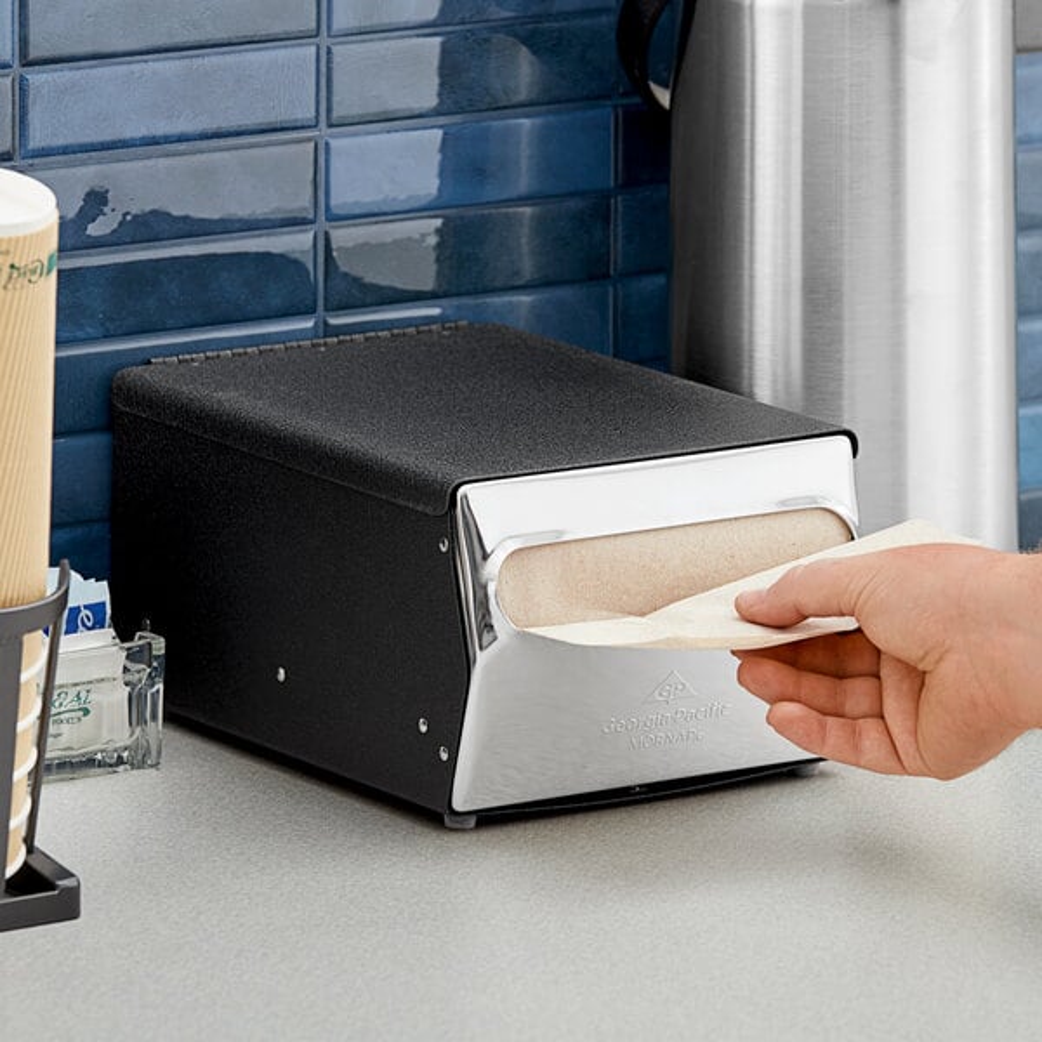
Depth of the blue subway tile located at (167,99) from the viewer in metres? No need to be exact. 1.8 meters
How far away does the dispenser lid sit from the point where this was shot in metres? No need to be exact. 1.7 meters
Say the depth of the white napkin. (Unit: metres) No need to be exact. 1.6 meters
